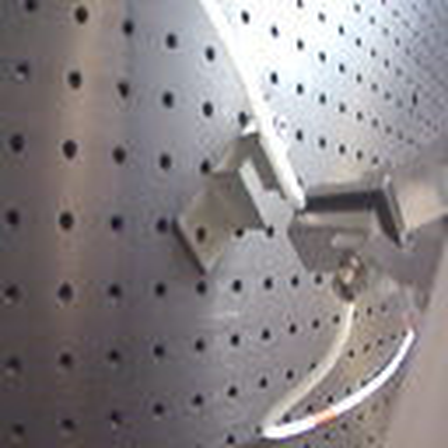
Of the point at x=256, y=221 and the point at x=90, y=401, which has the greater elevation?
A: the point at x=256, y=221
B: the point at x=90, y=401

A

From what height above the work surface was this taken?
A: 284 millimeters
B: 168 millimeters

B

